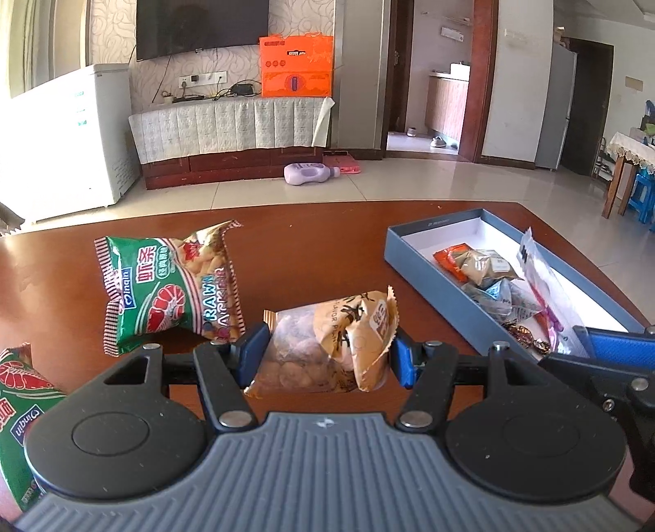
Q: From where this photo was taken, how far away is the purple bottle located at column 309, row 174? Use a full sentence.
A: The picture puts the purple bottle located at column 309, row 174 at a depth of 1.7 metres.
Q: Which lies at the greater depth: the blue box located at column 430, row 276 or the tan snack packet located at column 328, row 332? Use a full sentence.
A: From the camera's viewpoint, the farther of the blue box located at column 430, row 276 and the tan snack packet located at column 328, row 332 is the blue box.
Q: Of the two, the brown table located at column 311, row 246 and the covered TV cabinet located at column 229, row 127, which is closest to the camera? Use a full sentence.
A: From the camera's viewpoint, the closer of the brown table located at column 311, row 246 and the covered TV cabinet located at column 229, row 127 is the brown table.
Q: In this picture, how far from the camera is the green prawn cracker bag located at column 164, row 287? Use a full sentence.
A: Along the camera's viewing axis, the green prawn cracker bag located at column 164, row 287 is 0.2 metres out.
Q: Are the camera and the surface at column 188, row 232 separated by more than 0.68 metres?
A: no
